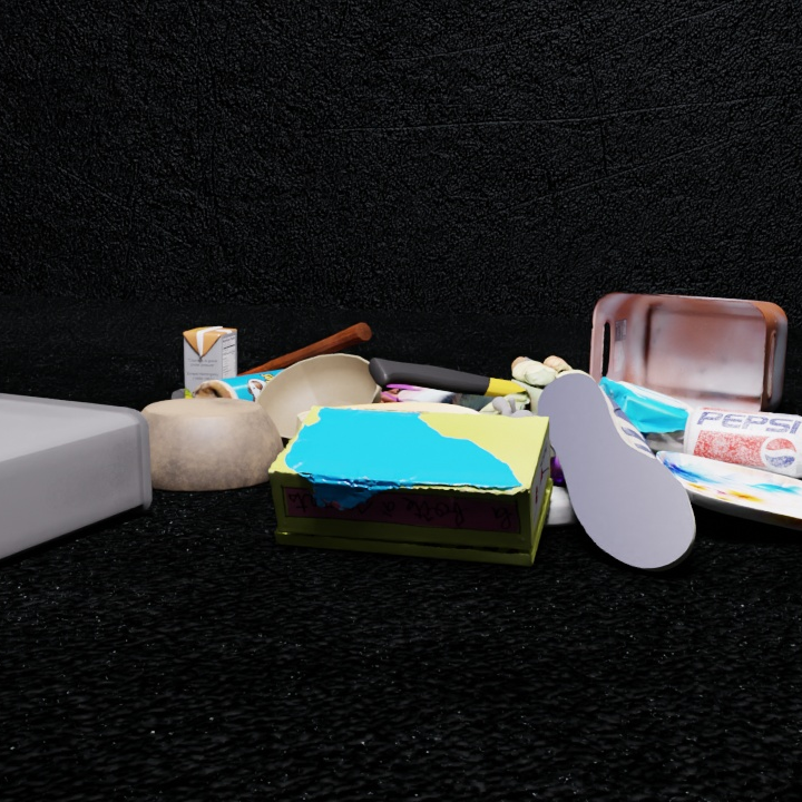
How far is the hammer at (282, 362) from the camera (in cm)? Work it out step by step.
Edges: (184, 342), (371, 336)
Real span across the view ≈ 25.5 cm
Apparent span = √((371 - 184)² + (342 - 336)²) = 187 px
Focal length ≈ 1020 px
Depth = focal length · real span / apparent span = 1020 · 25.5 / 187 = 139.1 cm
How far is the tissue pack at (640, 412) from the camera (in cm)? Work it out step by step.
Edges: (599, 384), (689, 415)
Real span across the view ≈ 11.9 cm
Apparent span = √((689 - 599)² + (415 - 384)²) = 95 px
Depth = focal length · real span / apparent span = 1020 · 11.9 / 95 = 127.8 cm
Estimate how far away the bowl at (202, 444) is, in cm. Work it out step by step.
Edges: (149, 444), (282, 444)
Real span across the view ≈ 14.0 cm
Apparent span = 282 - 149 = 133 px
Depth = focal length · real span / apparent span = 1020 · 14.0 / 133 = 107.4 cm
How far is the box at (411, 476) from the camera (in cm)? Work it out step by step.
Edges: (269, 468), (552, 489)
Real span across the view ≈ 24.0 cm
Apparent span = √((552 - 269)² + (489 - 468)²) = 284 px
Depth = focal length · real span / apparent span = 1020 · 24.0 / 284 = 86.2 cm
